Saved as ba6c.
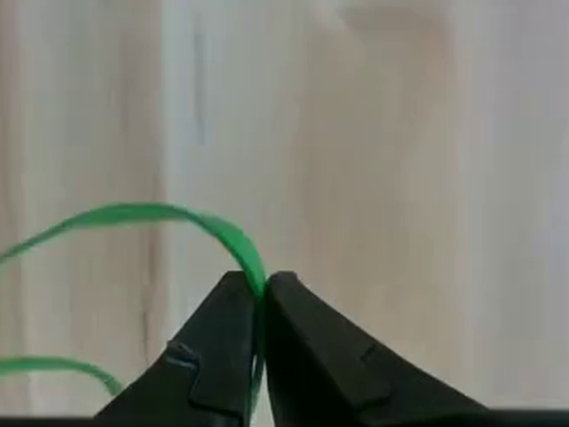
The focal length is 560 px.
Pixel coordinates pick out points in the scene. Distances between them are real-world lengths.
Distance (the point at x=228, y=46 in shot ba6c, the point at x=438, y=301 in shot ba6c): 0.099m
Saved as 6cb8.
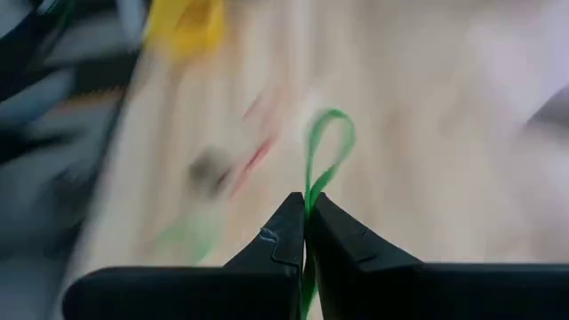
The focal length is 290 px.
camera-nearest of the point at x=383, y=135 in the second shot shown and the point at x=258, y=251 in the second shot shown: The point at x=258, y=251 in the second shot shown
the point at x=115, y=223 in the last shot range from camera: 0.345m
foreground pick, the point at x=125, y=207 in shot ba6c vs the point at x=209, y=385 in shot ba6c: The point at x=209, y=385 in shot ba6c
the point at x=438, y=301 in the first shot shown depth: 0.177m
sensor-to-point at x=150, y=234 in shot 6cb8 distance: 0.330m
